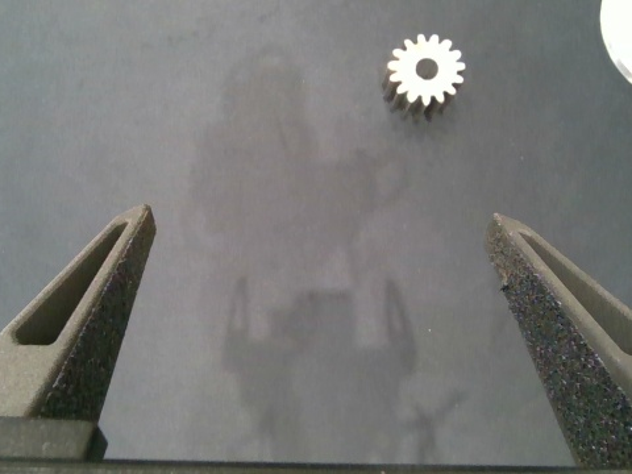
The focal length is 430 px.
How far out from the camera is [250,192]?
1.041ft

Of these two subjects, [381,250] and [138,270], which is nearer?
[138,270]

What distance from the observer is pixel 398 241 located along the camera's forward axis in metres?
0.315

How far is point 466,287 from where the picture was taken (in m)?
0.313

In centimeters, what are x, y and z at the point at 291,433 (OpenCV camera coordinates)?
(-1.8, 13.9, 30.1)

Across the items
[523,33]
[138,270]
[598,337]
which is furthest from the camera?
[523,33]

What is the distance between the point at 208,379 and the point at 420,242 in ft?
0.599

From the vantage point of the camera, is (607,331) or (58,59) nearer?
(607,331)

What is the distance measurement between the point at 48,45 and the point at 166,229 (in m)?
0.181

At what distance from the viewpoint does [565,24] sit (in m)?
0.334

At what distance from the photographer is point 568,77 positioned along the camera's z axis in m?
0.330

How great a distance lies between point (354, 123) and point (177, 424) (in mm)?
257

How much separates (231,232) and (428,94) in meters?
0.169

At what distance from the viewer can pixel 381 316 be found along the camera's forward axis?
0.310m

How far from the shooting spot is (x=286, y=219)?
0.316 meters

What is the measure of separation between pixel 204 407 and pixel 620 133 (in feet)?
1.186

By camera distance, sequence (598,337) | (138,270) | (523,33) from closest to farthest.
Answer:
(598,337) → (138,270) → (523,33)

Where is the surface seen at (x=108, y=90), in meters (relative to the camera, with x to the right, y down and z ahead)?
(-0.163, -0.115, 0.323)

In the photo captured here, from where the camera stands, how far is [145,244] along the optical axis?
11.6cm

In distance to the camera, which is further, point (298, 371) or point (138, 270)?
point (298, 371)

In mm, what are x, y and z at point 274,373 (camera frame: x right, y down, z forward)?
(-30, 98, 305)

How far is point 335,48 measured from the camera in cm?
32.9

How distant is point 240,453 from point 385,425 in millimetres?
104
